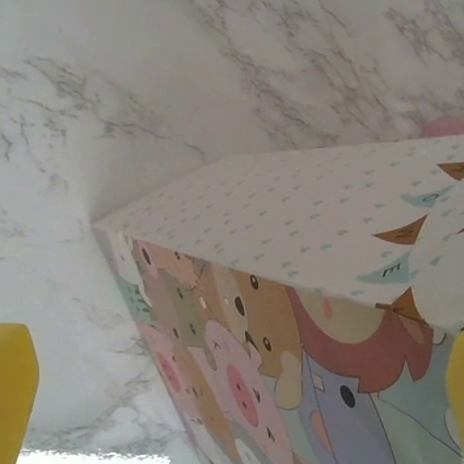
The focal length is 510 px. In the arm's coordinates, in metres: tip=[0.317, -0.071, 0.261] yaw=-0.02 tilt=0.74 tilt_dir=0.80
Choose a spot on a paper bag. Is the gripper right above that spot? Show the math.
Paper bag: at (299, 286)
Going straight down, the gripper lands at: (28, 245)
Offset right in the image ≈ 0.040 m
Offset up in the image ≈ 0.005 m (as if seen from straight overhead; perspective puts the point's pixel below the landing spot)
Image right, in the arm's axes = (cos(yaw), sin(yaw)) = (cos(-0.02), sin(-0.02)) = (1.000, -0.020)
Image up, in the arm's axes = (-sin(yaw), cos(yaw)) = (0.020, 1.000)
Move = offset right × image right + offset up × image up = 0.040 × (1.000, -0.020) + 0.005 × (0.020, 1.000) = (0.040, 0.004) m
Goal = tip + move = (0.317, -0.071) + (0.040, 0.004) = (0.357, -0.067) m
Length of the move = √(0.040² + 0.004²) = 0.040 m
Lined up (within 0.02 m)? 0.040 ≥ 0.02, so no
